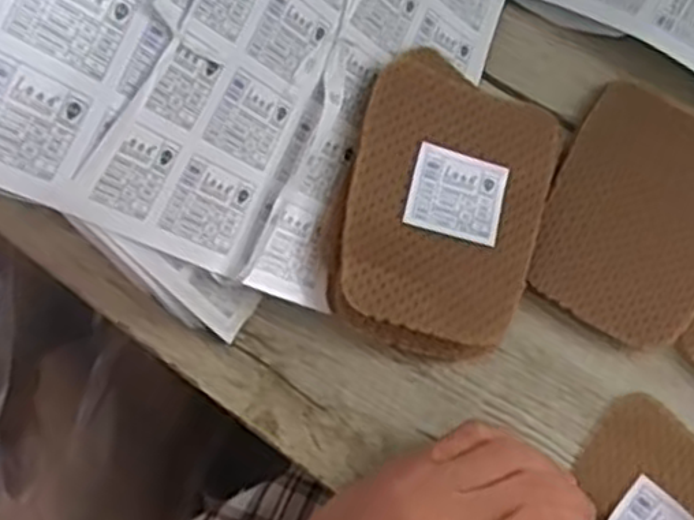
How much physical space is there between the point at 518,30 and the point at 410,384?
0.204 metres

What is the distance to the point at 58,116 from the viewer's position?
0.334 metres

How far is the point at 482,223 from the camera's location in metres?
0.430

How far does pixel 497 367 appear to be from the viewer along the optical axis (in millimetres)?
432

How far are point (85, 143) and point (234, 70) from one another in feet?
0.232

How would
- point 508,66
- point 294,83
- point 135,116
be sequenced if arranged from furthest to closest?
point 508,66 > point 294,83 > point 135,116

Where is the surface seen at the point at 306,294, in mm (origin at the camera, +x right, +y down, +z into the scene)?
(-17, 15, 431)

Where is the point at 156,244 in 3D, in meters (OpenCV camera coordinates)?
(-0.075, -0.007, 0.379)

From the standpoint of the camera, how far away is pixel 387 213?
1.377 feet

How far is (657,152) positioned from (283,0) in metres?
0.203

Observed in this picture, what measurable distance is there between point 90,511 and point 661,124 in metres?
0.498

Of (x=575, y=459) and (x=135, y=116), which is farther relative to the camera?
(x=575, y=459)

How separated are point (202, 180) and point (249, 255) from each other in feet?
0.132

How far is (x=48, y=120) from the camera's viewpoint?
0.331 meters

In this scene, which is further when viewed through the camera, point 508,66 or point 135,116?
point 508,66

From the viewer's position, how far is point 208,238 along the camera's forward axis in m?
0.399

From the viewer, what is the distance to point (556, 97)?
1.564 feet

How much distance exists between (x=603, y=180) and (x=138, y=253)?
22.4 cm

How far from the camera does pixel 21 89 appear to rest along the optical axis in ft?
1.055

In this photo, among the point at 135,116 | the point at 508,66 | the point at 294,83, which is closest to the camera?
the point at 135,116

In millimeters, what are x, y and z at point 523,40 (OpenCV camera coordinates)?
(98, -121, 489)

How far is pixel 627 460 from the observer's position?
0.411 meters
